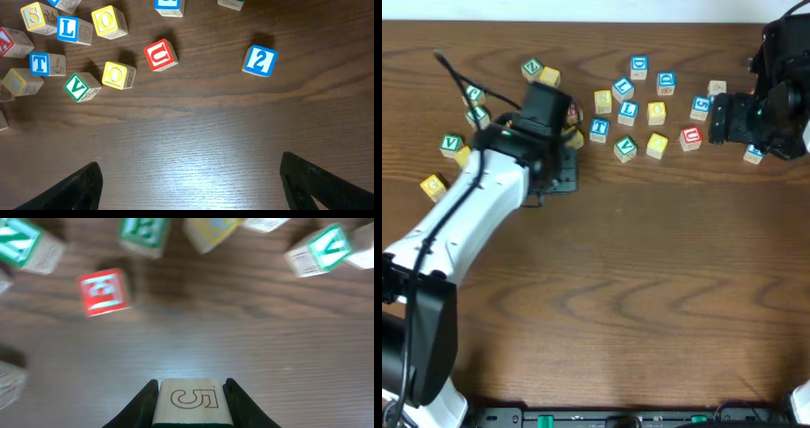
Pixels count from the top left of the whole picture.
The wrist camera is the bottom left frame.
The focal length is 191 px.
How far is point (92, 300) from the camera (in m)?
0.139
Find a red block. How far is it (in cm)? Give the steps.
Position in the image: (105, 292)
Edge pixels: (99, 271), (109, 312)
Apparent size = sqrt((109 - 99)^2 + (312 - 271)^2) = 42 px
Physical size: about 3.1 cm
Distance = focal length * physical size / apparent size = 191 * 3.1 / 42 = 14.1 cm
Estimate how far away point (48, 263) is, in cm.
15.1
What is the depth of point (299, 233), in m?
0.179
